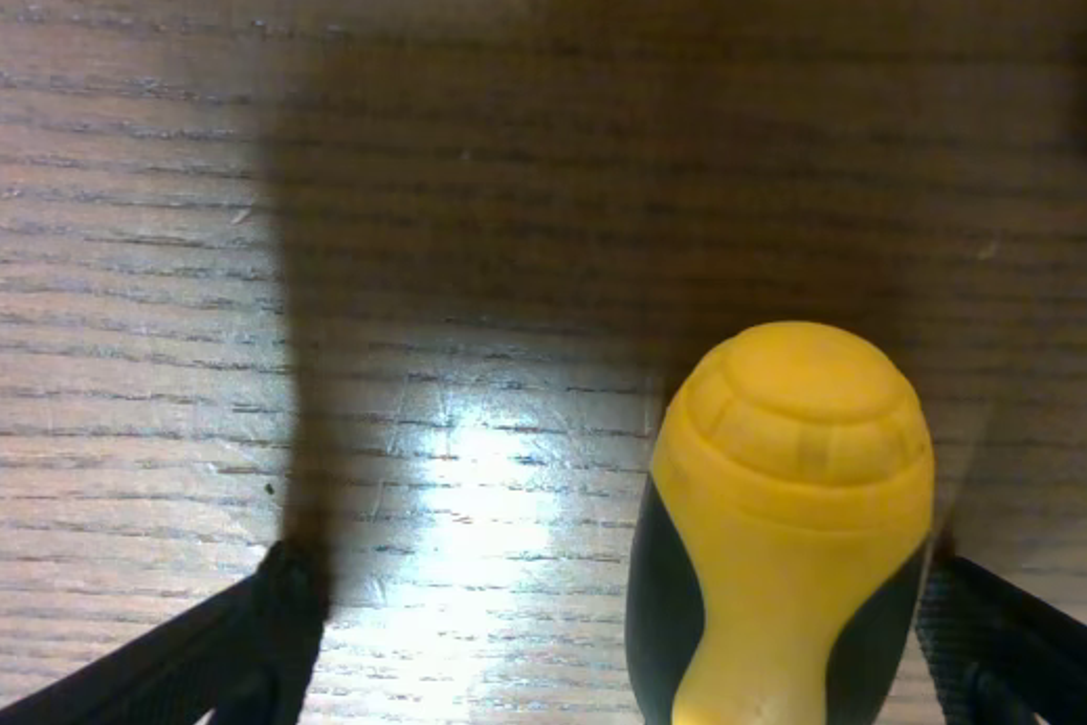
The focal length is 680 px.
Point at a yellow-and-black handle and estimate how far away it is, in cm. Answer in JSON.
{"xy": [784, 518], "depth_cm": 5.7}
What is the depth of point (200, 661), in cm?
7.0
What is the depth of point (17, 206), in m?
0.072
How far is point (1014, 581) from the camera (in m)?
0.095
